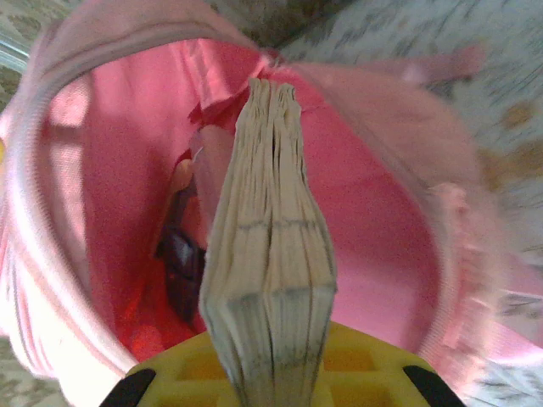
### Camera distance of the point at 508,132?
9.8 in

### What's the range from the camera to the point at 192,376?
2.6 in

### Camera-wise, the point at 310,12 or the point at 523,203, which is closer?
the point at 523,203

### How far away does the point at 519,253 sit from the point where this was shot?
8.7 in

